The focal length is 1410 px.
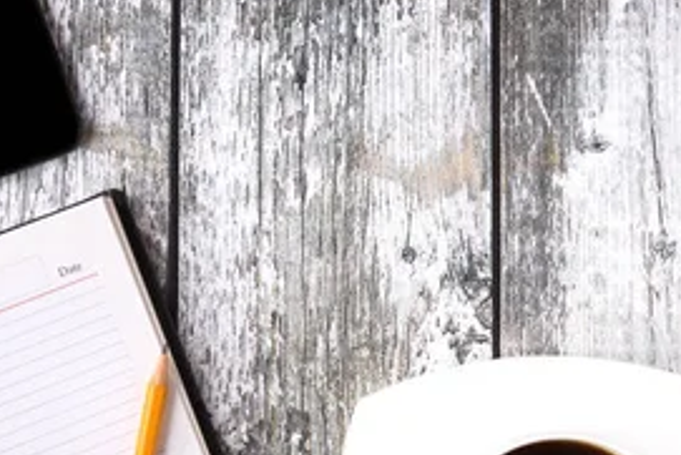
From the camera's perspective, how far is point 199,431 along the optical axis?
2.22ft

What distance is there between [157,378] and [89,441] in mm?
46

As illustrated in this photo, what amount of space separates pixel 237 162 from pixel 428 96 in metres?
0.10

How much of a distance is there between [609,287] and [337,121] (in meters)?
0.16

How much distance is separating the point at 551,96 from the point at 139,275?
0.22m

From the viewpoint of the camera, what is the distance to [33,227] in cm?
68

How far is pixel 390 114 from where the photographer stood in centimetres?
71

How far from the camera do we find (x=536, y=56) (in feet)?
2.35

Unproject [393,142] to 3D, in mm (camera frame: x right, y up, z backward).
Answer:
(26, 42, -710)

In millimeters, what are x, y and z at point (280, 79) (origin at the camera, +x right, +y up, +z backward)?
(-30, 74, -710)

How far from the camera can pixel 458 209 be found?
71cm

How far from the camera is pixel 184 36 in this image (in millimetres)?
711

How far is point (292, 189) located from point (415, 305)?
8 centimetres

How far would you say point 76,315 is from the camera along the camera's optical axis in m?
0.68

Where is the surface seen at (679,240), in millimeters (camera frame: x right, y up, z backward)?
(167, -7, -711)

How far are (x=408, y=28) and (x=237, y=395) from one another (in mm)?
201

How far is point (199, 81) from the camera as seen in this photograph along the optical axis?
27.9 inches

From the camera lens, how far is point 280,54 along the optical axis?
71 cm
